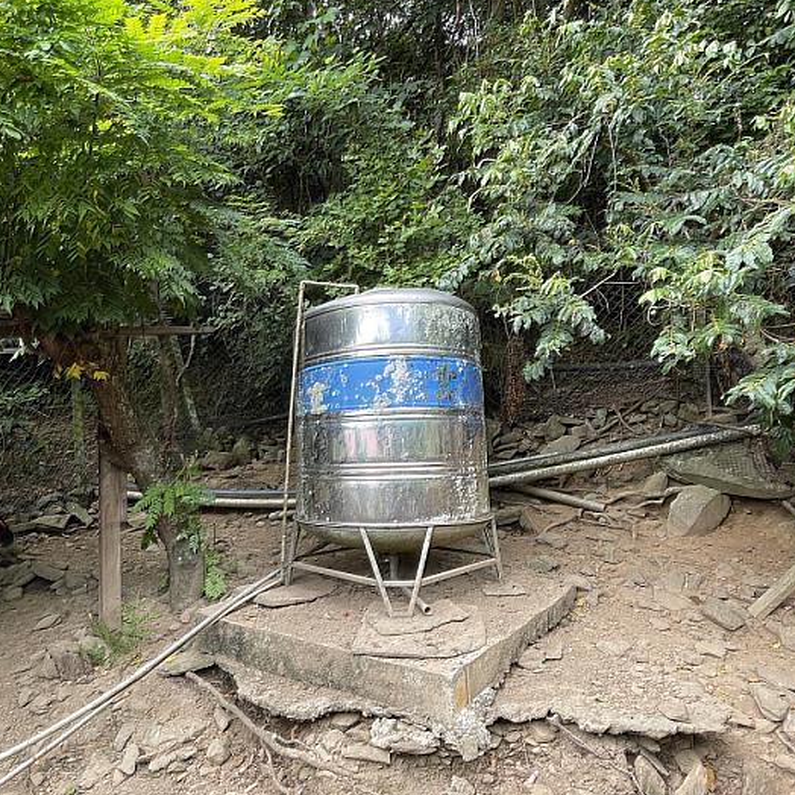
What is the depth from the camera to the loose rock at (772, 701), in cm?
335.9
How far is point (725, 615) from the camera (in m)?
4.125
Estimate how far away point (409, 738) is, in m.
3.049
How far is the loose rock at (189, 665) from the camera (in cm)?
394.1
